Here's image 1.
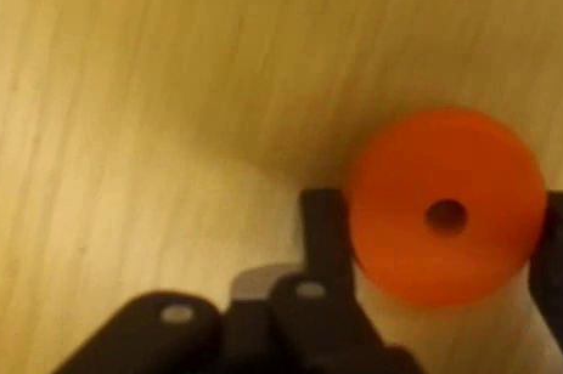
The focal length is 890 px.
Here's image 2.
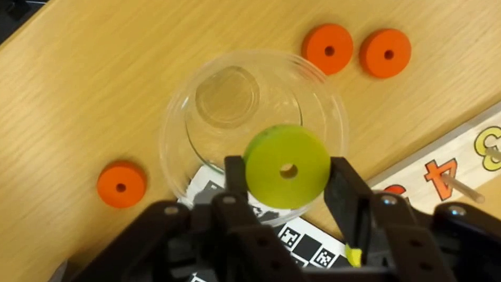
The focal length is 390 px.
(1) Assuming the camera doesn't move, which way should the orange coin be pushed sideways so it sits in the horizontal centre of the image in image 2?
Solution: right
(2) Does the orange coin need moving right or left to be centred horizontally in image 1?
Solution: left
